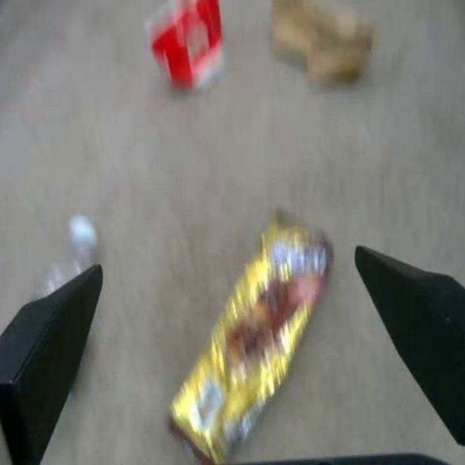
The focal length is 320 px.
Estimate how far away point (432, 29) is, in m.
0.472
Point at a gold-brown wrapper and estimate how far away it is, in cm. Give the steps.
Pixel: (242, 367)
Edge pixels: (218, 322), (290, 361)
Apparent size = sqrt((290 - 218)**2 + (361 - 322)**2) = 82 px
True size ~ 7.1 cm
Depth = focal length * true size / apparent size = 320 * 7.1 / 82 = 27.7 cm
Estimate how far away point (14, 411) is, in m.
0.073
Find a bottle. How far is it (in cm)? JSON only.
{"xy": [82, 237], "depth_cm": 36.9}
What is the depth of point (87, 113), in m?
0.548
